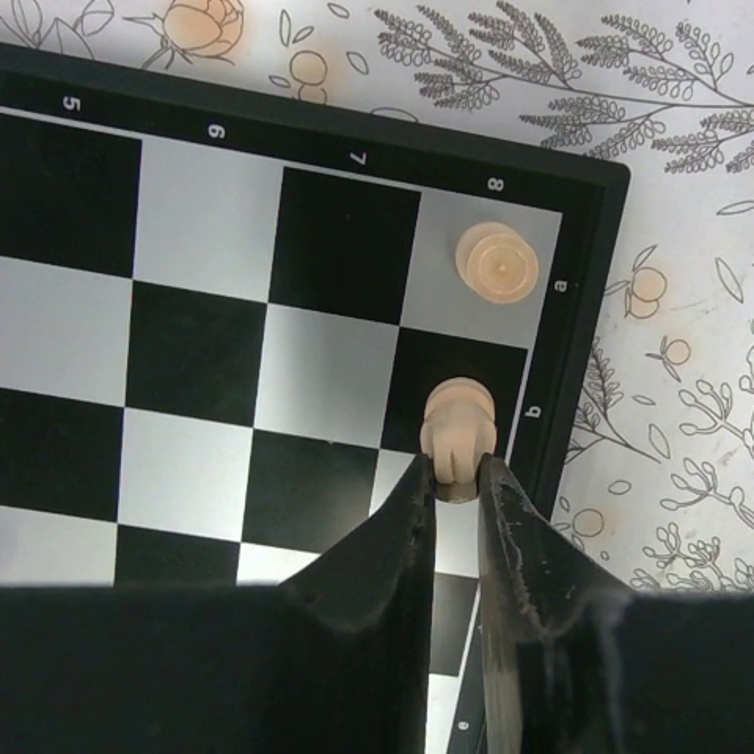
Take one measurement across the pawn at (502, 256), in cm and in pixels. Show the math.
Actual span: about 1.4 cm
Endpoints: (473, 290), (521, 235)
Span in the image = sqrt((521 - 473)^2 + (290 - 235)^2) = 73 px
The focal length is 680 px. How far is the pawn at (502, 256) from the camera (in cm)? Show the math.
Depth = focal length * actual span / span in the image = 680 * 1.4 / 73 = 13.0 cm
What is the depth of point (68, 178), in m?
0.152
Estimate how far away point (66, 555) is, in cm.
17.5
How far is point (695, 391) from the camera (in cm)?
18.7
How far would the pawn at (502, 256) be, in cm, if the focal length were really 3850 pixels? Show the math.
Depth = focal length * actual span / span in the image = 3850 * 1.4 / 73 = 73.8 cm
